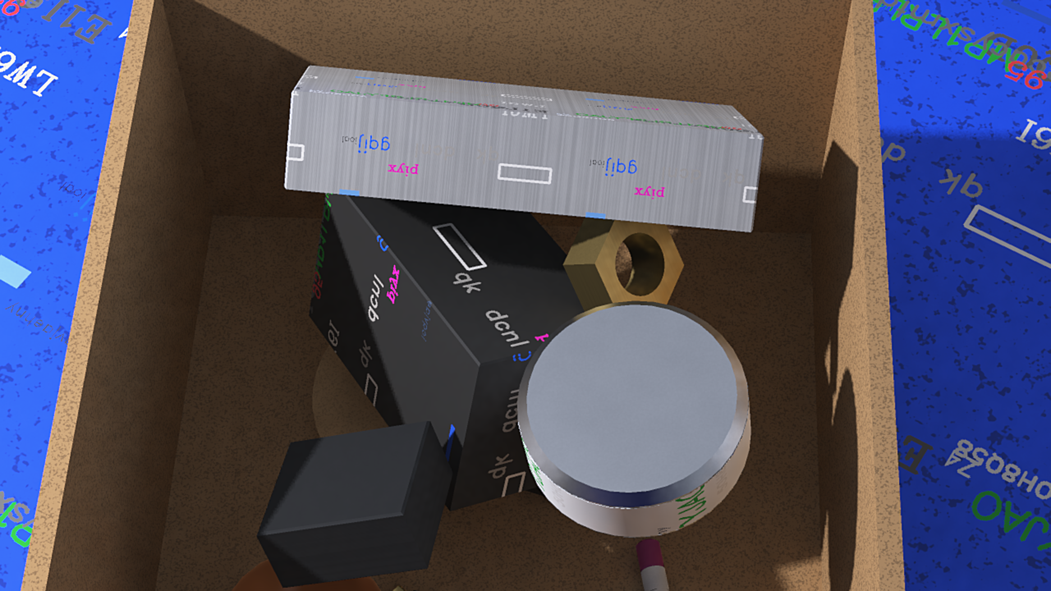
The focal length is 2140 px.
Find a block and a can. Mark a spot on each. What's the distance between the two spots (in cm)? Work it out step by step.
Block: pixel (356, 505), depth ~ 79.3 cm
Can: pixel (635, 419), depth ~ 77.5 cm
Offset in the image plane ~ 10.8 cm
Depth offset = 79.3 - 77.5 = 1.8 cm
Distance = sqrt(offset in the image plane**2 + depth offset**2) = sqrt(10.8**2 + 1.8**2) = 10.9 cm
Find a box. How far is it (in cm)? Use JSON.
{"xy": [442, 322], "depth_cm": 82.0}
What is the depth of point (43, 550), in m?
0.73
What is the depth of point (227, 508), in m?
0.93
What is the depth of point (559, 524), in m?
0.92
